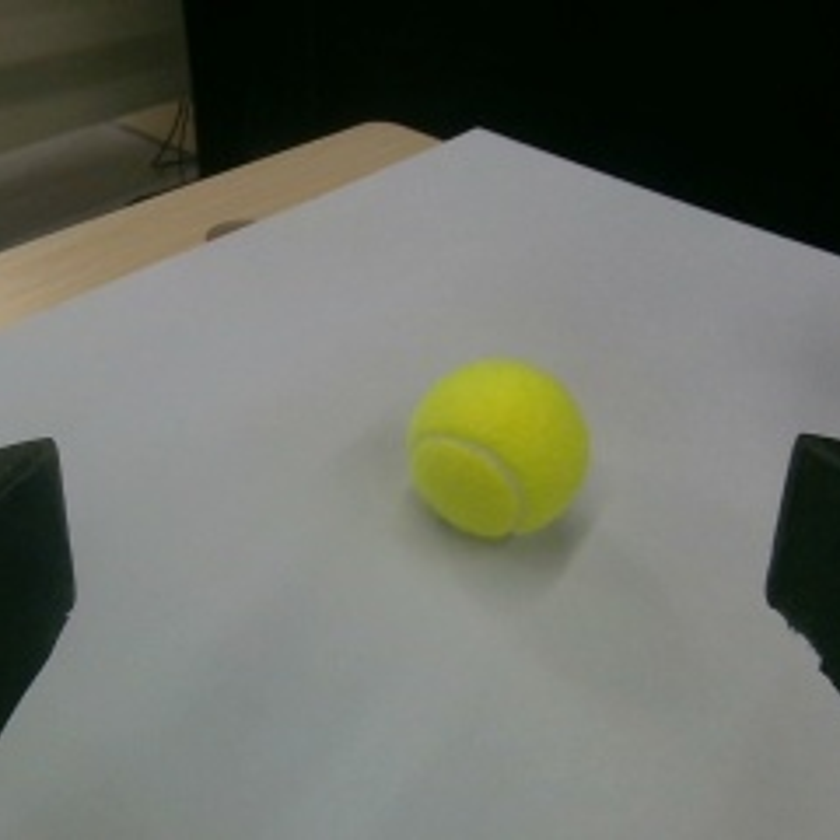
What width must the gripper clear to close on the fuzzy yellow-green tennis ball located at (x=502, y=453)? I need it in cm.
6.5 cm

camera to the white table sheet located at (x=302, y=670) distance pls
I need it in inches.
9.8 in

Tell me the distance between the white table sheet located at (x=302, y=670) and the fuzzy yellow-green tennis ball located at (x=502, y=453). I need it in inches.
3.9 in

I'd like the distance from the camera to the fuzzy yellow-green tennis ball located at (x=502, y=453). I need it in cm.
25.8 cm

